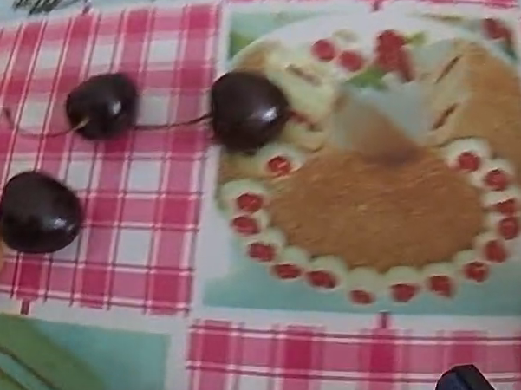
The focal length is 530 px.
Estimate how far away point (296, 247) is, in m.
0.17
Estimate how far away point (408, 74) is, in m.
0.18
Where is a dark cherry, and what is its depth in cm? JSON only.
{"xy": [37, 212], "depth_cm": 17.0}
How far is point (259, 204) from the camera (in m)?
0.18
